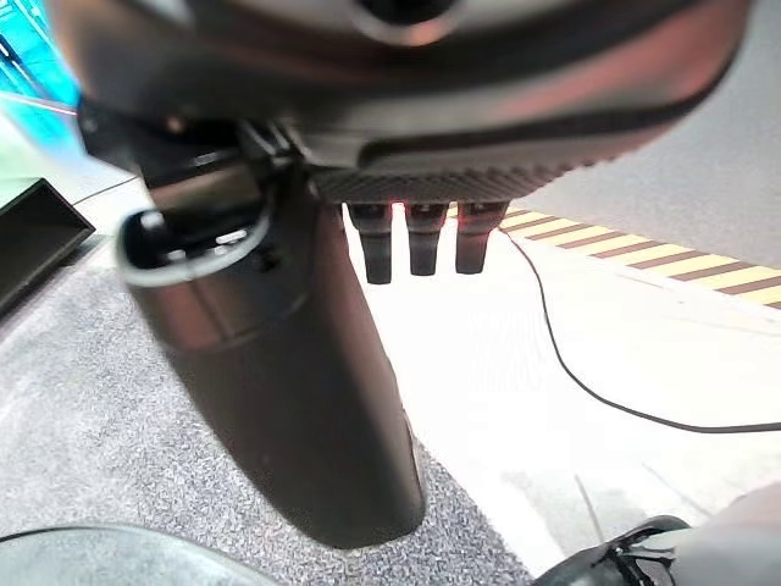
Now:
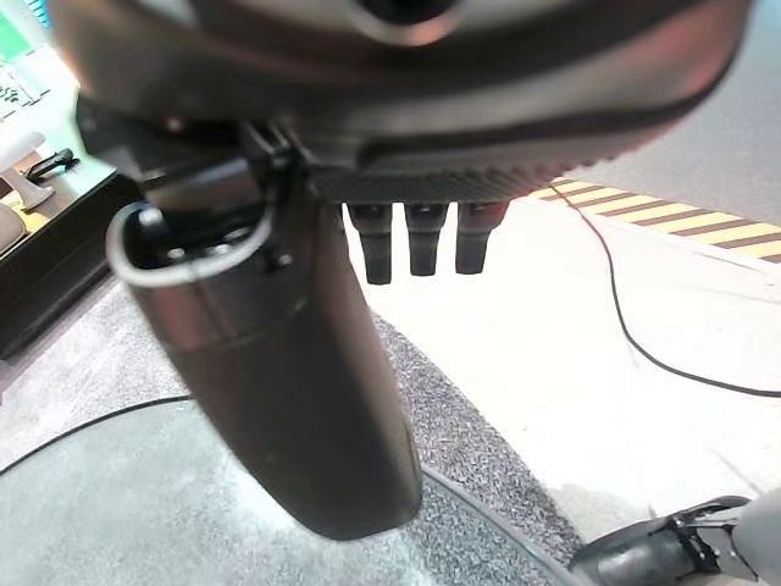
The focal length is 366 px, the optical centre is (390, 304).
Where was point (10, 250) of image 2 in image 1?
out of view
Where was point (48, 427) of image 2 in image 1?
out of view
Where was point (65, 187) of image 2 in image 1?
out of view
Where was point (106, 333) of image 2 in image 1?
[7, 381]
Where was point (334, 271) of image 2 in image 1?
on the gripper
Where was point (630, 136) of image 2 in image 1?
on the gripper
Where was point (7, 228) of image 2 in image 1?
out of view
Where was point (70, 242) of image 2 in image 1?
out of view
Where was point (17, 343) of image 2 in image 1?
out of view
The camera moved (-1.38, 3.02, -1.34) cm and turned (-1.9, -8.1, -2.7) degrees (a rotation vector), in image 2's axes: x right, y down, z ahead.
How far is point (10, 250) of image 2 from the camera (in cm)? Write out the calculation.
Match in image 1: out of view, so can't triangulate
Estimated depth ≈ 95.3 cm
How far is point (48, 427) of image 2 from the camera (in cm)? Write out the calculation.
Match in image 1: out of view, so can't triangulate
Estimated depth ≈ 74.5 cm
